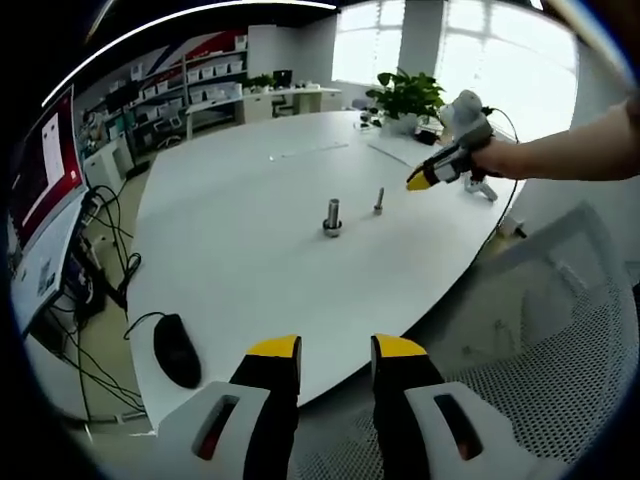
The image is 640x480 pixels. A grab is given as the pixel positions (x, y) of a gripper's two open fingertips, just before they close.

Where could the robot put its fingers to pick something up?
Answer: [[316, 212], [349, 221]]

